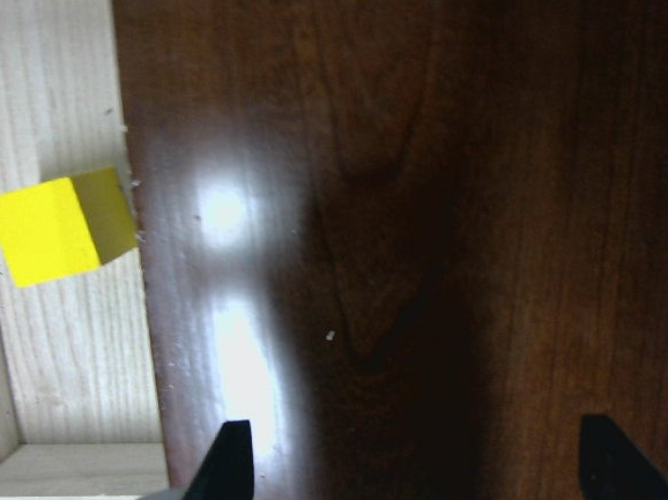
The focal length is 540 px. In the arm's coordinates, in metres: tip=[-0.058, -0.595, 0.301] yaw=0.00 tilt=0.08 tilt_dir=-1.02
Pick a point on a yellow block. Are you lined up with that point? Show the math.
Yellow block: at (62, 226)
Where the gripper would land: (389, 323)
Gap right in the picture ≈ -0.165 m
Gap up in the picture ≈ 0.044 m
Picture right, in the arm's axes = (cos(yaw), sin(yaw)) = (cos(0.00), sin(0.00)) = (1.000, 0.000)
Picture up, in the arm's axes = (-sin(yaw), cos(yaw)) = (0.000, 1.000)
Move = gap right × picture right + gap up × picture up = -0.165 × (1.000, 0.000) + 0.044 × (0.000, 1.000) = (-0.165, 0.044) m
Target = tip + move = (-0.058, -0.595) + (-0.165, 0.044) = (-0.223, -0.551) m
Distance to move = √((-0.165)² + 0.044²) = 0.171 m
Lined up (within 0.02 m)? 0.171 ≥ 0.02, so no
